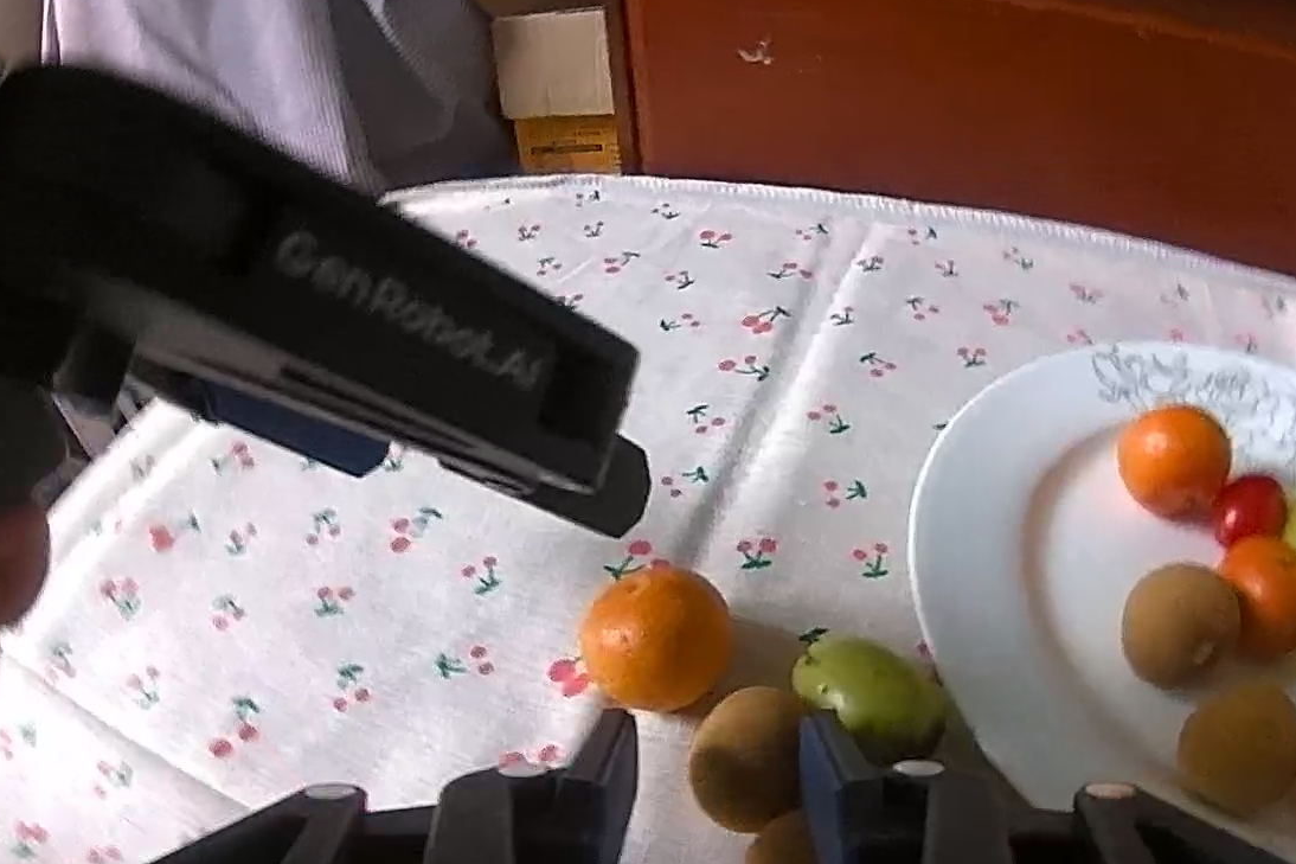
[request] Counting the orange at pixel (x=656, y=634) and the kiwi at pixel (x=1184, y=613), how many lie further right in the image than the kiwi: one or none?
[reply] None.
[request] A crop window is centered on the kiwi. To re-center it on the orange at pixel (x=656, y=634), which way should it slide, right or left?
[reply] Left.
